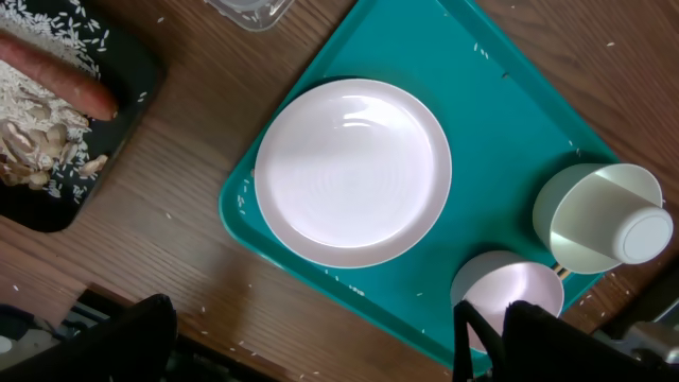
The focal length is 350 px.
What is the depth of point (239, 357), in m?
0.41
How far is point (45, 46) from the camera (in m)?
0.27
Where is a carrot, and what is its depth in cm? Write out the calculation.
Pixel: (64, 79)
Endpoints: (49, 89), (64, 62)
Apparent size = sqrt((64 - 49)^2 + (89 - 62)^2) = 31 px
Real size: about 2.4 cm
Distance = focal length * real size / apparent size = 350 * 2.4 / 31 = 27.1 cm
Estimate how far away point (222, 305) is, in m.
0.38
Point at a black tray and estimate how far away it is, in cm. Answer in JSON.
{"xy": [126, 117], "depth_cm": 29.5}
